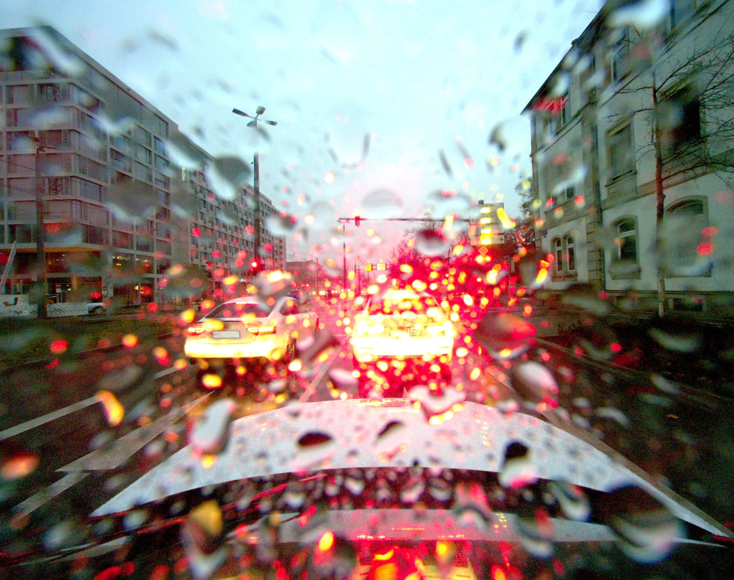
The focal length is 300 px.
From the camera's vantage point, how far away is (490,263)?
45795 millimetres

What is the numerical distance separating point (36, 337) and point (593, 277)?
75.3 feet

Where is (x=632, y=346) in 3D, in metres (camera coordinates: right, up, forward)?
(4.95, -1.04, 5.40)

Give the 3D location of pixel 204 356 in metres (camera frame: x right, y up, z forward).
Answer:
(-2.77, -1.12, 5.27)

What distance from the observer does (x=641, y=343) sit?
538cm

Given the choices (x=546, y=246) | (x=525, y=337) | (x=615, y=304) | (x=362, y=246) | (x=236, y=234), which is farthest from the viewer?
(x=236, y=234)

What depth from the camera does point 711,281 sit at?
27.6 ft

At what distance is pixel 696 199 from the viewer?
28.5ft

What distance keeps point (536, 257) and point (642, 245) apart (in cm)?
468

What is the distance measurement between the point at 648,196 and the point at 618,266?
2923mm

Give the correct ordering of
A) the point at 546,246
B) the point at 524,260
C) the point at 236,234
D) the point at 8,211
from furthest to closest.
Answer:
the point at 236,234, the point at 8,211, the point at 546,246, the point at 524,260

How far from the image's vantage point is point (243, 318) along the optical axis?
17.8 ft

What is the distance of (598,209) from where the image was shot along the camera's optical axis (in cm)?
1266

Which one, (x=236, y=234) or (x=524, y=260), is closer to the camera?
(x=524, y=260)

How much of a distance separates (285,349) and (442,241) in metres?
12.9

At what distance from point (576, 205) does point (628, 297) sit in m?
4.95

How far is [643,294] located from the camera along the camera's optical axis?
1073cm

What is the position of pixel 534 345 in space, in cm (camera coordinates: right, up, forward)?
(435, -142, 760)

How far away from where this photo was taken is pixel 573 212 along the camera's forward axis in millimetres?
14231

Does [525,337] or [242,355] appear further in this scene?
[525,337]

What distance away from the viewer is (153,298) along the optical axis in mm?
54476

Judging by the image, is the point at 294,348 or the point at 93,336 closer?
the point at 294,348

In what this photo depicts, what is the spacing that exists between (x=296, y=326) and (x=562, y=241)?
594 inches
